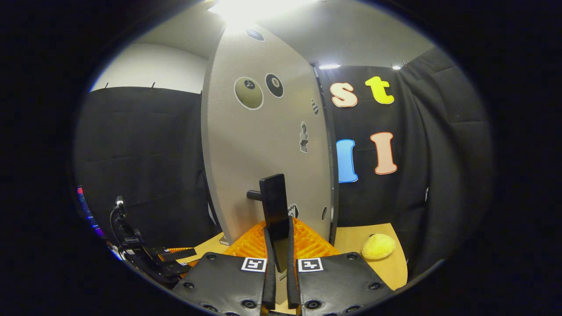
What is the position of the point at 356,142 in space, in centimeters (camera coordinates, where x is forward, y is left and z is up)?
(80.2, -47.5, 13.8)

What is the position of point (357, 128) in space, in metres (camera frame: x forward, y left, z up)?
(0.802, -0.491, 0.241)

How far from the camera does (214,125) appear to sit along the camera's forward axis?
0.332ft

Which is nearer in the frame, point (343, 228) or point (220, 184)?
point (220, 184)

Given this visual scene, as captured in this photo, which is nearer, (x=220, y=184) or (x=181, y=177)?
(x=220, y=184)

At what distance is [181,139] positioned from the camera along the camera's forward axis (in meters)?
0.949

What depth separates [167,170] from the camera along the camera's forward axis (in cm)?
82.0

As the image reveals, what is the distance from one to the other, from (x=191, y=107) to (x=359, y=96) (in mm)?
1423

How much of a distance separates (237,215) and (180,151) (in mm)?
1164

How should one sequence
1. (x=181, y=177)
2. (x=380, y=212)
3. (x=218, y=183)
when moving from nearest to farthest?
(x=218, y=183) < (x=380, y=212) < (x=181, y=177)

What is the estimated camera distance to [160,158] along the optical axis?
2.511 feet

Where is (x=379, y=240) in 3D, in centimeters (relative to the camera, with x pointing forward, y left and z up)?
(42.4, -44.3, -40.8)

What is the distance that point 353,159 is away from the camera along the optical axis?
31.72 inches

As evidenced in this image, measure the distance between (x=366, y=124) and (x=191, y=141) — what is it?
54.79 inches

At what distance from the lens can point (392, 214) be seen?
0.700 metres

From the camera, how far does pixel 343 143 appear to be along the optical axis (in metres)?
0.827

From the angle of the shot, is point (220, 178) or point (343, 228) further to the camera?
point (343, 228)

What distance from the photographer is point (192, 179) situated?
40.76 inches

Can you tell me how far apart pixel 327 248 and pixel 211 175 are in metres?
0.105

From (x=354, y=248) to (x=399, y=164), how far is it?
657mm

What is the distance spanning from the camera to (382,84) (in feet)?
2.348

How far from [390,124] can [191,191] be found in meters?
1.655

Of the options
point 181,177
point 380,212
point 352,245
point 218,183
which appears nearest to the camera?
point 218,183
